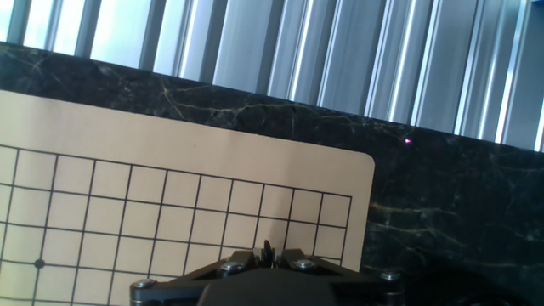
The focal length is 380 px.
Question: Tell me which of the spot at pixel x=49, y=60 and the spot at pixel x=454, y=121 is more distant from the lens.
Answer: the spot at pixel x=454, y=121

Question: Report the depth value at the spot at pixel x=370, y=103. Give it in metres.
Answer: 0.294 m

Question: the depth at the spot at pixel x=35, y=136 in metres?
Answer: 0.245 m

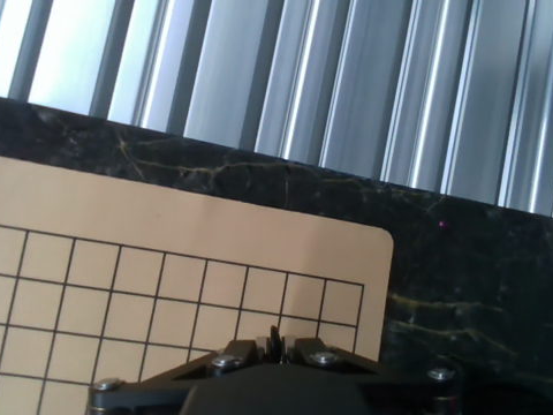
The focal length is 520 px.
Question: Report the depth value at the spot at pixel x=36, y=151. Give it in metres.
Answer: 0.270 m

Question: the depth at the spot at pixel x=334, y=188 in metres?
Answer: 0.301 m

